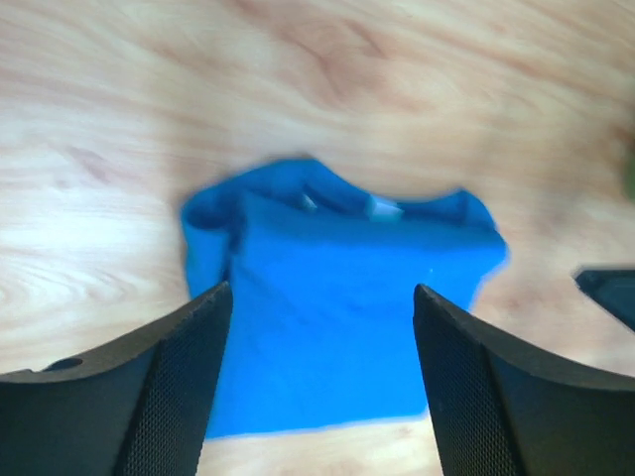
The left-right offset of the small white tag at (382, 208) with respect to the end effector is 4.5 cm right.
The along-axis distance from the fingertips to the small white tag at (382, 208) works out to 13.2 cm.
